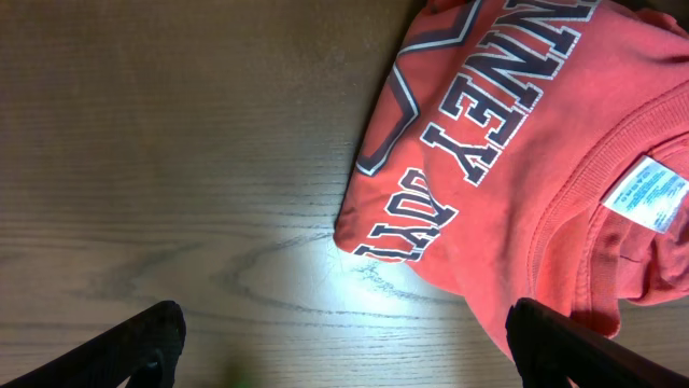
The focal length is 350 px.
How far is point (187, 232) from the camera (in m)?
0.270
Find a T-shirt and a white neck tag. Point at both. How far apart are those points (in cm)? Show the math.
T-shirt: pixel (534, 95), depth ~ 17.9 cm
White neck tag: pixel (644, 198), depth ~ 19.2 cm
Difference across the image ~ 8.7 cm
Depth difference = 19.2 - 17.9 = 1.3 cm
Total distance = sqrt(difference across the image**2 + depth difference**2) = sqrt(8.7**2 + 1.3**2) = 8.8 cm
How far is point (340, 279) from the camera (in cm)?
28.3
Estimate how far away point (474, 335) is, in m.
0.299
